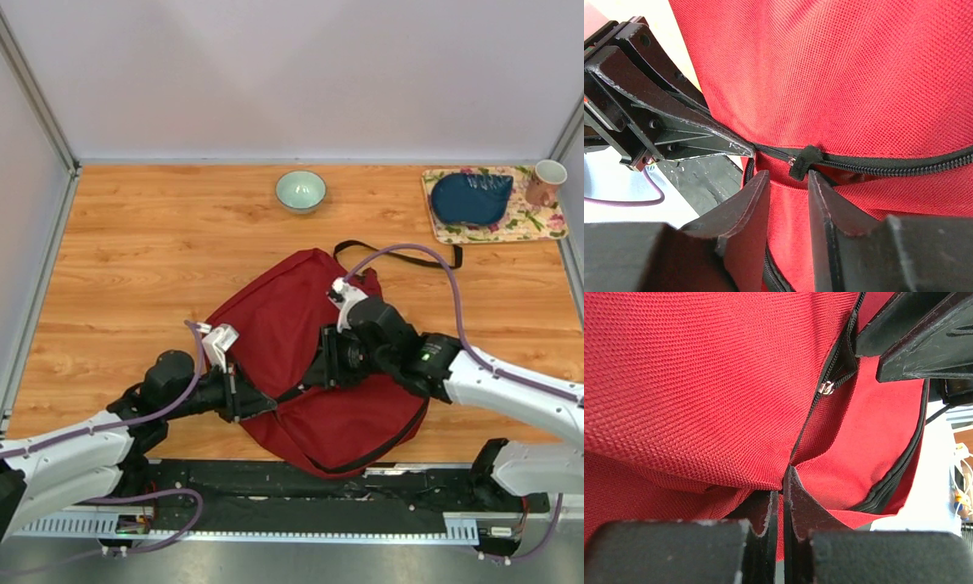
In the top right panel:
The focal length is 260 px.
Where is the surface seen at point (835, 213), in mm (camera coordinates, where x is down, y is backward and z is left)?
(22, -83, -18)

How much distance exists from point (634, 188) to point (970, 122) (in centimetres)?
55.3

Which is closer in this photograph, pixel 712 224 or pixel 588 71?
pixel 712 224

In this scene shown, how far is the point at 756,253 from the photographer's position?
95 millimetres

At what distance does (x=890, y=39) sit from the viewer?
11.4 cm

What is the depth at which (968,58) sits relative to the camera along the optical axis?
10.0cm

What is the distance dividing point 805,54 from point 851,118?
4.2 cm

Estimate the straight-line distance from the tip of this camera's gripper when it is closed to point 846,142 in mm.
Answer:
43

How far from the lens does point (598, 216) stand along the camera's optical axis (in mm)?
656

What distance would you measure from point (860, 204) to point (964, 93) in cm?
8.9

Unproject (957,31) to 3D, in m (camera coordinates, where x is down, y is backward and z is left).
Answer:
(-0.045, -0.098, -0.070)

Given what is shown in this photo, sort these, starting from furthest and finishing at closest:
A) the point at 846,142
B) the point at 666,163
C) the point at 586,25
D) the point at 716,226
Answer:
the point at 666,163, the point at 586,25, the point at 846,142, the point at 716,226

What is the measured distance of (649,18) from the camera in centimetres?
38.5

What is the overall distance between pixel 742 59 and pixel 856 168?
0.328 ft

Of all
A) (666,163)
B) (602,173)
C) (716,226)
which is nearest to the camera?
(716,226)

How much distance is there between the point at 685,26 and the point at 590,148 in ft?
0.850

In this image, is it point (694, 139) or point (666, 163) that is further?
point (666, 163)

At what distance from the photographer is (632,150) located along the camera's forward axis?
8.42 inches

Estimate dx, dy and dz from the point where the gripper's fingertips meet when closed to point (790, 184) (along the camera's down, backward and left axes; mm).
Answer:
(12, -50, -9)

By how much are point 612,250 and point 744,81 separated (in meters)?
0.155

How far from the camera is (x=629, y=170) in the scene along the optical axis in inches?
20.29

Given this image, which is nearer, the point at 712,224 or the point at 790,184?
the point at 712,224

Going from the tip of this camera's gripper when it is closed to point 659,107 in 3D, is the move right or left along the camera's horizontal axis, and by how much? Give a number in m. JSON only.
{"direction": "left", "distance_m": 0.082}

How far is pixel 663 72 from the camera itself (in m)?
0.190

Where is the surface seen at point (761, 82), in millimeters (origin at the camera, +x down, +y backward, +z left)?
(-41, -168, 11)

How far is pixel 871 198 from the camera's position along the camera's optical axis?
0.161 m

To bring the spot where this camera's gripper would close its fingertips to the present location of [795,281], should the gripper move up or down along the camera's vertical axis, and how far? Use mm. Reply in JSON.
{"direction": "down", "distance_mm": 108}
